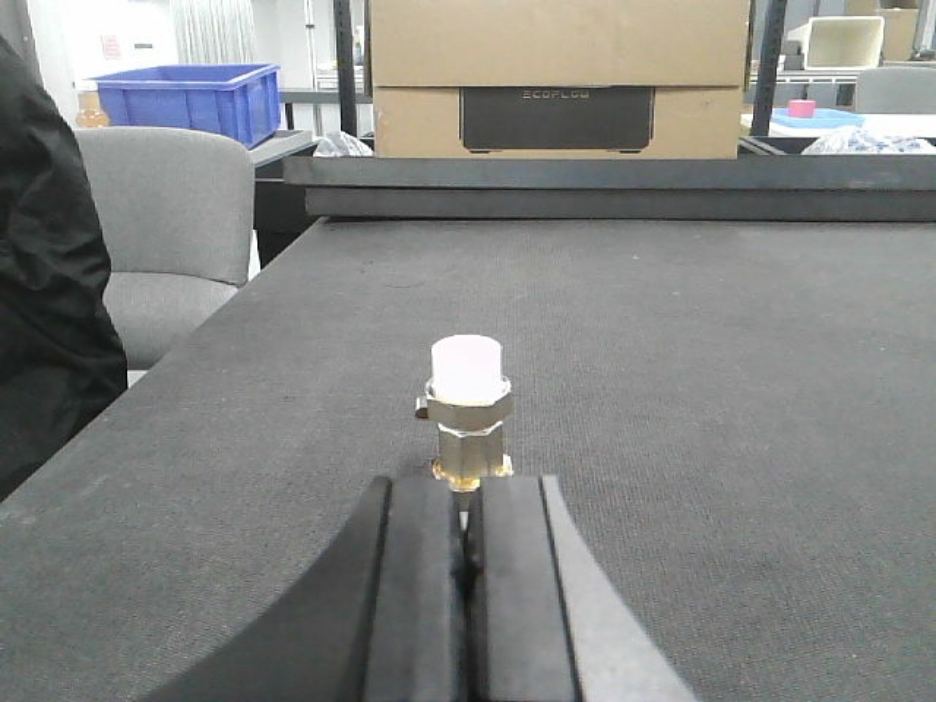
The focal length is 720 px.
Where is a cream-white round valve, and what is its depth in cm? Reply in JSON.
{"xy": [465, 359], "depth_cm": 32.6}
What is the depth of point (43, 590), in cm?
32.0
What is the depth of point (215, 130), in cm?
176.5
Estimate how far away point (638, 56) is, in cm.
90.6
